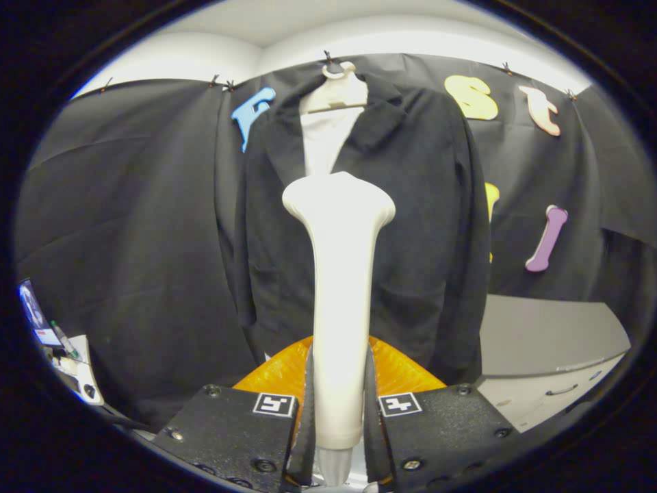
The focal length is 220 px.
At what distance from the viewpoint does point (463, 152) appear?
0.253 metres

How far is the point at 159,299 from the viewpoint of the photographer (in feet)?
2.337

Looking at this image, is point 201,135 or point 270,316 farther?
point 201,135

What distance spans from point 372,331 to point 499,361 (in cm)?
22.4

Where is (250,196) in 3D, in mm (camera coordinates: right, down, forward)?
(-147, -105, 383)

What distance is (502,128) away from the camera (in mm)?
465

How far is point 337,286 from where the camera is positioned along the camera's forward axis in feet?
0.413

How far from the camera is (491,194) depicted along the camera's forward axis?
0.551m

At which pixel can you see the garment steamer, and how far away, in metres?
(340, 287), 0.125 metres

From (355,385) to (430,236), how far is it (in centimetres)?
24.1

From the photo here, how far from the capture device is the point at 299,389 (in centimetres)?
7.7

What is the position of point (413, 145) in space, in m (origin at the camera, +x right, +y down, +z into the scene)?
(0.117, -0.164, 0.262)

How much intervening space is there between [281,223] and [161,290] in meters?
0.786

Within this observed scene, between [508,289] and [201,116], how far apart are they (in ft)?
5.217

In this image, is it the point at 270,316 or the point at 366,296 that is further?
the point at 270,316

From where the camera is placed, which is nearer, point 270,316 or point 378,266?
point 378,266

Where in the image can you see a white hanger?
(337, 89)

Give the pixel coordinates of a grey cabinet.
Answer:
(549,342)

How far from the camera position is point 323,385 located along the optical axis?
0.302ft

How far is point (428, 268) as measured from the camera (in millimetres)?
277

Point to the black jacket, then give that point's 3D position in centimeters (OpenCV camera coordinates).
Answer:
[418, 226], at (12.0, -3.0, 27.7)
